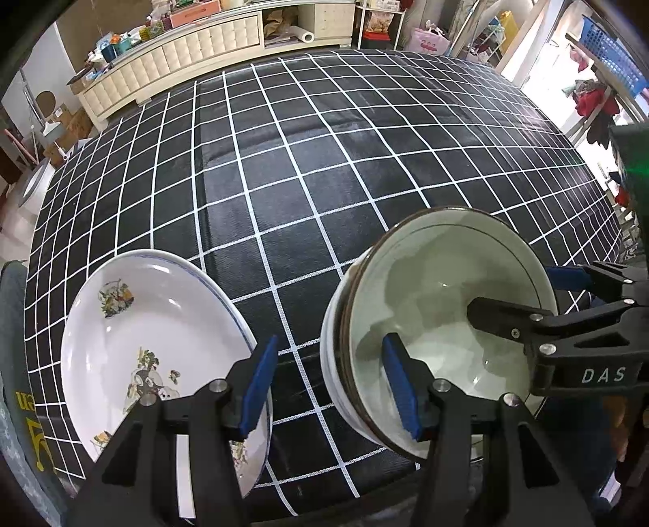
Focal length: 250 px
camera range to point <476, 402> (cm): 6
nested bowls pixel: <446, 320>
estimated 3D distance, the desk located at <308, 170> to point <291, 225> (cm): 6
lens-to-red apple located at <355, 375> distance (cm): Not visible.
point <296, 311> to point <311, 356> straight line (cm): 3
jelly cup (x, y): No jelly cup visible.
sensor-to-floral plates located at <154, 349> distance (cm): 14
